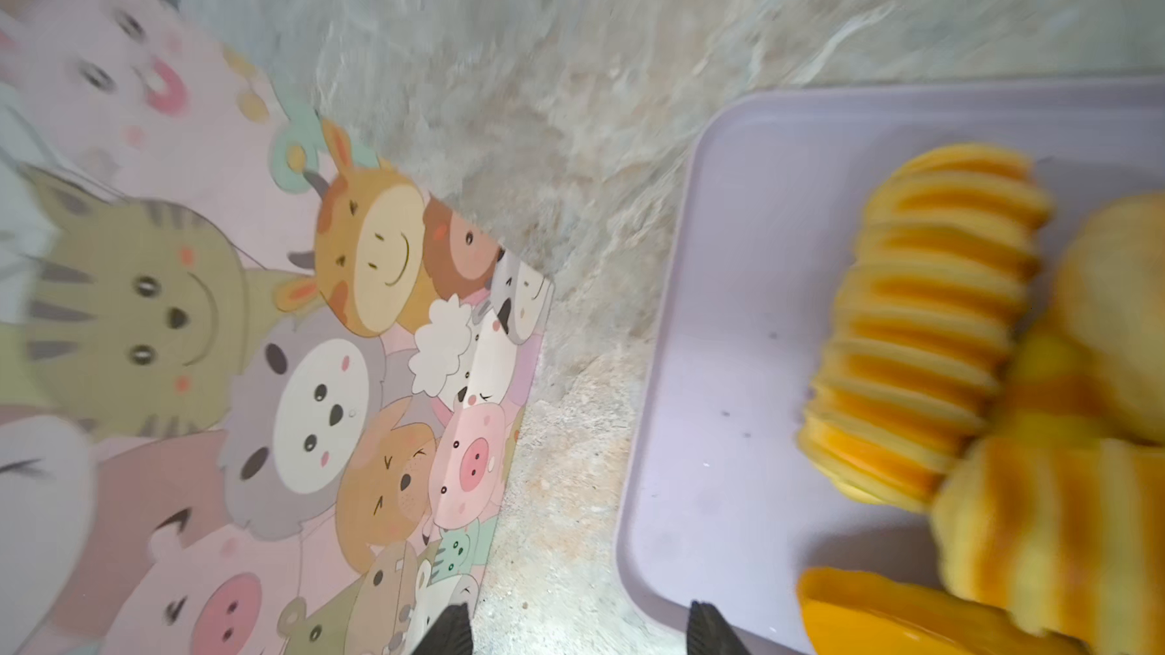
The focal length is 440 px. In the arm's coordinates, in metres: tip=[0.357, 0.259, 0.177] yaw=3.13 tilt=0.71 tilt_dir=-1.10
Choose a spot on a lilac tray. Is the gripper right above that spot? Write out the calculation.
Lilac tray: pixel (731, 513)
Where the gripper would land: (678, 523)
Gap right in the picture ≈ 0.027 m
Gap up in the picture ≈ 0.006 m
Picture right, in the arm's axes = (cos(yaw), sin(yaw)) = (cos(3.13), sin(3.13)) = (-1.000, 0.012)
Picture up, in the arm's axes = (-sin(yaw), cos(yaw)) = (-0.012, -1.000)
Move = gap right · picture right + gap up · picture up = 0.027 · (-1.000, 0.012) + 0.006 · (-0.012, -1.000) = (-0.027, -0.006) m
Goal = tip + move = (0.357, 0.259) + (-0.027, -0.006) = (0.330, 0.253) m
Length of the move = √((-0.027)² + (-0.006)²) = 0.028 m
Lined up (within 0.02 m)? 0.028 ≥ 0.02, so no
